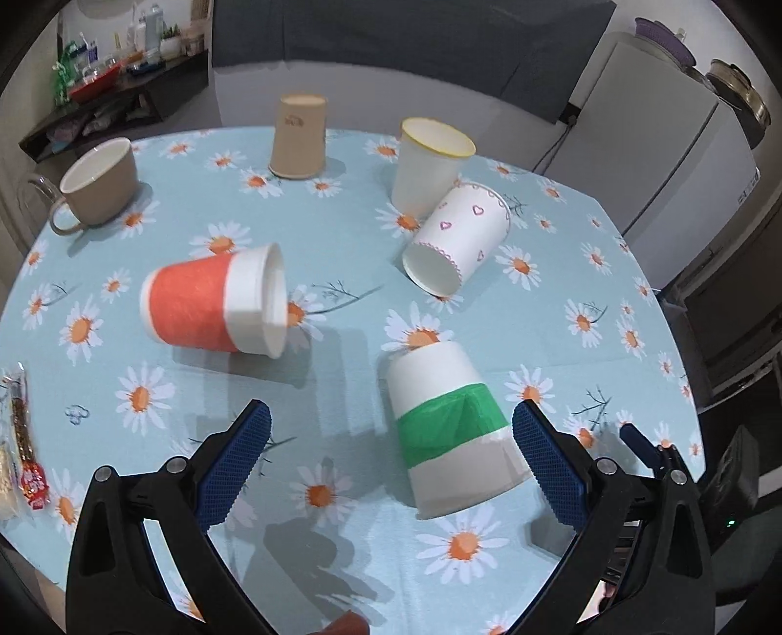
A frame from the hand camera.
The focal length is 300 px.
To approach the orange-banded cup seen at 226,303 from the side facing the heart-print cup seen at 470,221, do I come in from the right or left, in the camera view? right
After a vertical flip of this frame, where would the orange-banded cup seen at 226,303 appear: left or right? left
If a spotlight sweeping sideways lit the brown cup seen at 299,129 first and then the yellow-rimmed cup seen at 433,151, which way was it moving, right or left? right
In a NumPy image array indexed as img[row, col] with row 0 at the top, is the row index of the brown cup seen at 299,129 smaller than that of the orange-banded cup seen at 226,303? yes
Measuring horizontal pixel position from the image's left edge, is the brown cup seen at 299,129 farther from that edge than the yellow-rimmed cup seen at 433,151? no
